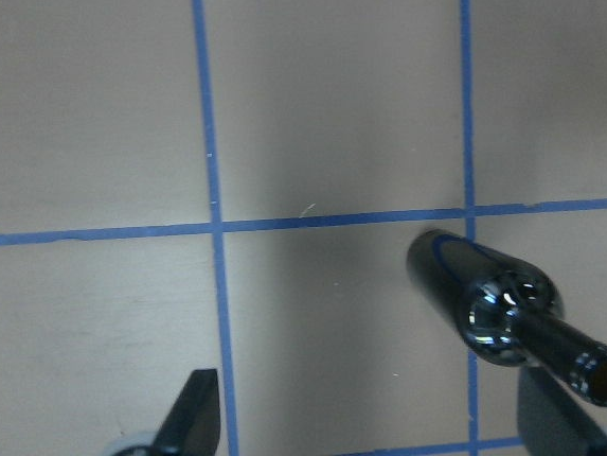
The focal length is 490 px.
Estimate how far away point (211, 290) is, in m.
0.459
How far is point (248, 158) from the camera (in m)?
0.451
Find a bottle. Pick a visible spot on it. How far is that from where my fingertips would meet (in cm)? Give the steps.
Where the fingertips would meet: at (364, 379), depth ≈ 16.0 cm
Bottle: at (499, 301), depth ≈ 30.9 cm
Ahead = object depth - fingertip depth = 30.9 - 16.0 = 14.9 cm
Right of the fingertips ≈ 9.6 cm
Down from the fingertips ≈ 0.5 cm
Total distance = √(ahead² + right² + down²) = √(14.9² + 9.6² + 0.5²) = 17.7 cm
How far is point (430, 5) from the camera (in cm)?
45.1
